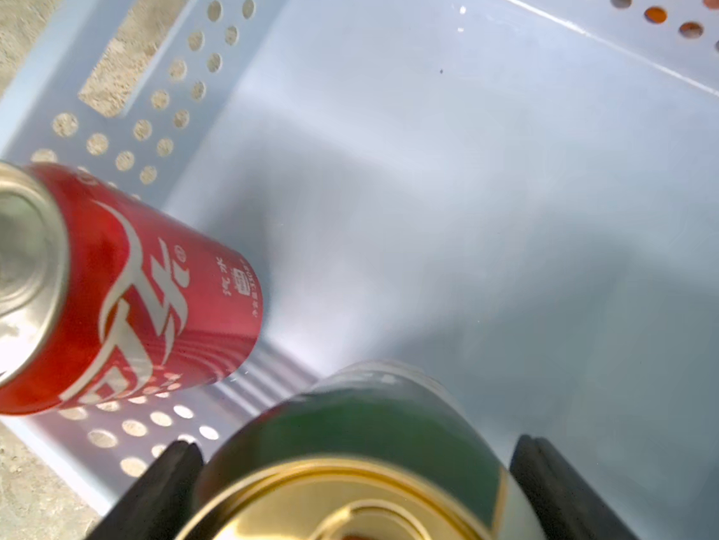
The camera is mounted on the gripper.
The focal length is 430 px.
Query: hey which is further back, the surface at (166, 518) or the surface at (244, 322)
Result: The surface at (244, 322).
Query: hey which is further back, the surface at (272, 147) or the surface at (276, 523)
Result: The surface at (272, 147).
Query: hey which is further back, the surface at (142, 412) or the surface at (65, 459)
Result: The surface at (142, 412).
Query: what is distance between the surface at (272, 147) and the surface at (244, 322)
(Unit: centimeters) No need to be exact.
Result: 9 centimeters.
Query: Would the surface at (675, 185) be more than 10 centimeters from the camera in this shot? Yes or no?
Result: Yes.
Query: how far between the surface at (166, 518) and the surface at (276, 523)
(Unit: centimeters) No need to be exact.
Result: 2 centimeters.
